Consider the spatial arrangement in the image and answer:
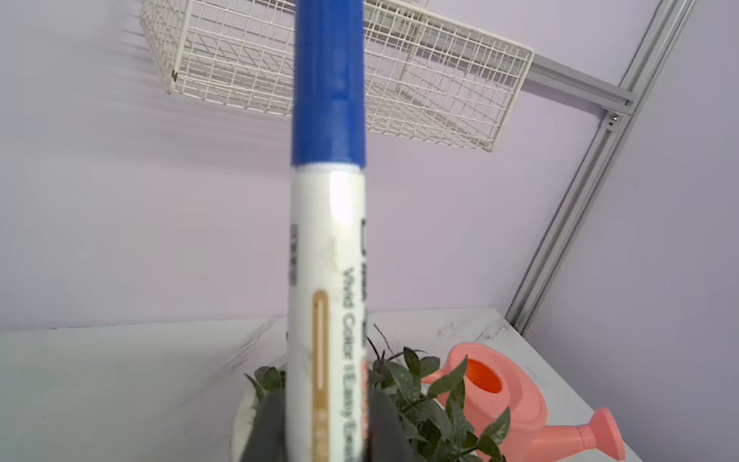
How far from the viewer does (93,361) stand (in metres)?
0.461

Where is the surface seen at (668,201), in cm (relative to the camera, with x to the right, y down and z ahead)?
(41.6, -4.5, 71.6)

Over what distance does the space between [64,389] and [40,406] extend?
0.070 feet

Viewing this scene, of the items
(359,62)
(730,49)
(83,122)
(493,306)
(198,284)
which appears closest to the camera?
(359,62)

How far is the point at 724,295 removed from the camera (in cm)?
66.9

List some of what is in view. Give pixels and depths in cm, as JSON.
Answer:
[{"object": "blue cap", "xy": [327, 67], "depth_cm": 7.3}, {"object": "white pen", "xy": [327, 282], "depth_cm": 7.2}]

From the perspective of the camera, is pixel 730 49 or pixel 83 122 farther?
pixel 730 49

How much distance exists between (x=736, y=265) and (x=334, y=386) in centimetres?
74.5

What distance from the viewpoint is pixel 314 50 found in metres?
0.073

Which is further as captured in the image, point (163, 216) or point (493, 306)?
point (493, 306)

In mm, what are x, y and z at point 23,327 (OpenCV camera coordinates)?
(-332, 84, 452)

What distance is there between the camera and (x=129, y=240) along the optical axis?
18.26 inches

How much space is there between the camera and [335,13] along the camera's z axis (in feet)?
0.240

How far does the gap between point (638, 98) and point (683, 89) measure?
55 mm

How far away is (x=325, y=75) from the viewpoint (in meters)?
0.073

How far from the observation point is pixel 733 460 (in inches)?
26.28

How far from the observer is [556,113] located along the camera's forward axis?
0.696m
